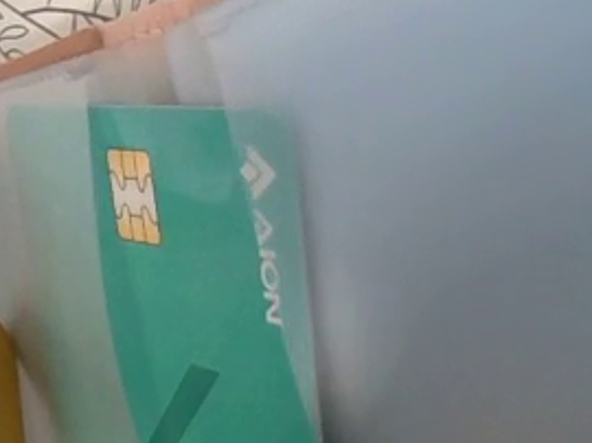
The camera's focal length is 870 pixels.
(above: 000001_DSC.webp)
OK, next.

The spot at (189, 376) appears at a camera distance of 4.2 inches.
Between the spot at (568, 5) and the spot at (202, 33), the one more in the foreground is the spot at (568, 5).
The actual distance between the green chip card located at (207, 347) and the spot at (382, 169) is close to 1.4 inches.
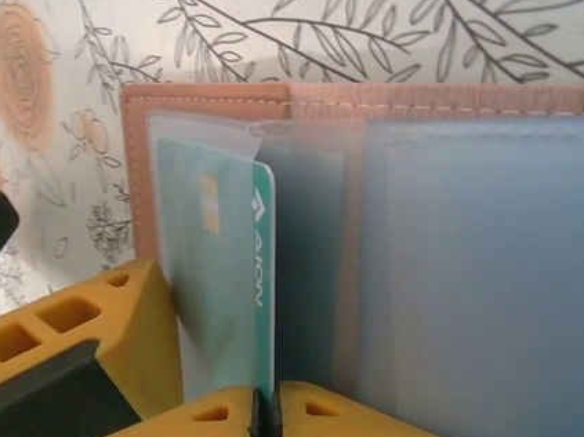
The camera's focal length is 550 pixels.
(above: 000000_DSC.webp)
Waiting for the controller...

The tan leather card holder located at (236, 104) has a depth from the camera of 4.2 inches.
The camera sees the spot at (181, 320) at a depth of 5.0 inches.
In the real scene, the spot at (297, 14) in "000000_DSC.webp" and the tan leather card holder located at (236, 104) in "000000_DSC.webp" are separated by 0.9 inches, point to point.
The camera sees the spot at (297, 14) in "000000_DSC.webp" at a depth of 3.7 inches.
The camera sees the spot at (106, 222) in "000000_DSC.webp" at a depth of 6.0 inches.
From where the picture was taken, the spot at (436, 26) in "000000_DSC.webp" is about 3.1 inches away.
